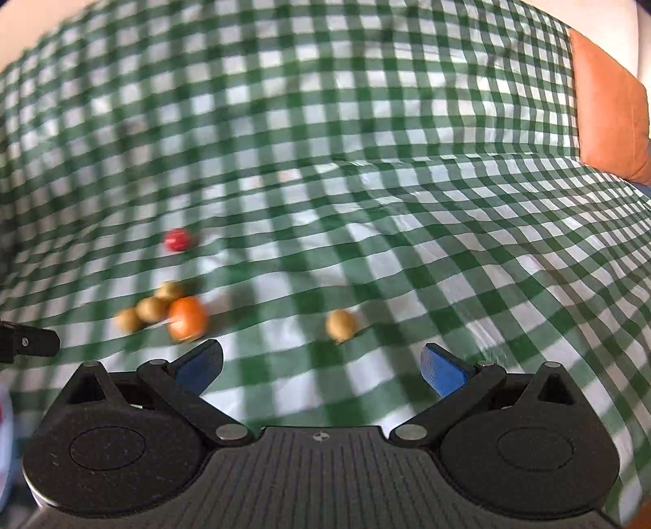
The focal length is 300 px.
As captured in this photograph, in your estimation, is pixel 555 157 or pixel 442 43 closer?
pixel 442 43

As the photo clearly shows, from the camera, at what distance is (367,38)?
40.5cm

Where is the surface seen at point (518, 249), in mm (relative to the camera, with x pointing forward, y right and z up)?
(321, 242, 30)

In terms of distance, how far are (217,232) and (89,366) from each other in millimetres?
313

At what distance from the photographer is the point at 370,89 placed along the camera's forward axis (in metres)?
0.450

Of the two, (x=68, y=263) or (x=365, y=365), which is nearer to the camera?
(x=365, y=365)

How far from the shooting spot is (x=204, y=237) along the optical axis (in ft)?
1.190

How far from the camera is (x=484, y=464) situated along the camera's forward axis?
4.3 centimetres

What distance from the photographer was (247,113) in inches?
17.03

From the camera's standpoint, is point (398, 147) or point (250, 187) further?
point (398, 147)

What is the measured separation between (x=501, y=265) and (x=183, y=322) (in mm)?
329

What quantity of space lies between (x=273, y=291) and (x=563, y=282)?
12.99 inches

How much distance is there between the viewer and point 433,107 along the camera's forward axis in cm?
47.7

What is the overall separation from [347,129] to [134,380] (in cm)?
49.5

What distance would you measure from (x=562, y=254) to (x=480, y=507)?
41.6cm

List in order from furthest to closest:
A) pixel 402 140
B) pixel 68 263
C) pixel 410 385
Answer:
pixel 402 140 → pixel 68 263 → pixel 410 385

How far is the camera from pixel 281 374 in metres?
0.227

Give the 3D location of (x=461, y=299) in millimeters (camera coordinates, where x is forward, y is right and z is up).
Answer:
(272, 133, -25)

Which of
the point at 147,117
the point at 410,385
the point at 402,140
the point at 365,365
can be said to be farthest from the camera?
the point at 402,140

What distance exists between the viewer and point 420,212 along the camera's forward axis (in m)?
0.379

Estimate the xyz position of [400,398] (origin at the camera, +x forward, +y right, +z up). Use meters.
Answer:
(0.201, 0.055, -0.090)

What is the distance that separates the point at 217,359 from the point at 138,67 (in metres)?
0.507

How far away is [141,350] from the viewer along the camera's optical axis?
24.3 cm
